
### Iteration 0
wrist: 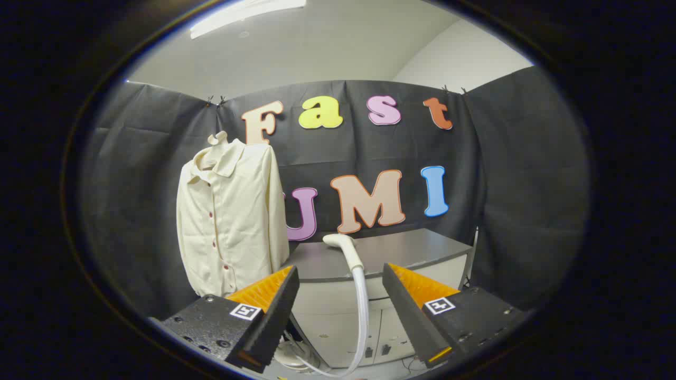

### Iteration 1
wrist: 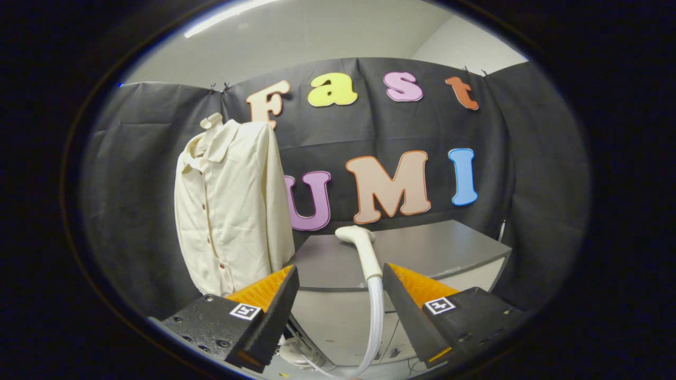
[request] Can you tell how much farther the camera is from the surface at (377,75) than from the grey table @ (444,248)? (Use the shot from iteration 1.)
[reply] 10.8 in
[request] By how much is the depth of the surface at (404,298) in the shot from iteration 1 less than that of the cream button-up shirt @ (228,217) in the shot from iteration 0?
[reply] 12.1 in
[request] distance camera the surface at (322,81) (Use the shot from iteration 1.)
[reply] 26.3 in
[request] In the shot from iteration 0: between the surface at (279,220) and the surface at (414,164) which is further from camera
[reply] The surface at (414,164)
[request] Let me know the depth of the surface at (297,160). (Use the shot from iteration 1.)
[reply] 28.9 in
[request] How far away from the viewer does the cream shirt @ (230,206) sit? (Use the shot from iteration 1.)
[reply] 12.9 in
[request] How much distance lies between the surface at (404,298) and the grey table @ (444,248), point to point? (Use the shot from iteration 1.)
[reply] 14.2 in
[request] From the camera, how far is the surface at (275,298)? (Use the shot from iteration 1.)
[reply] 3.3 in
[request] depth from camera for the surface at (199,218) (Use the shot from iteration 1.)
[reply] 13.2 in
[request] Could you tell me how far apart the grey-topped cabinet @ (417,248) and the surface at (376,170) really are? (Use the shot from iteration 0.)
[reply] 19.1 in
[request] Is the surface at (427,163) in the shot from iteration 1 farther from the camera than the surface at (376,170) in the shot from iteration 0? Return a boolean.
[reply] False
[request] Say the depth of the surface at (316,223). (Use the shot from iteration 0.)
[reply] 32.3 in
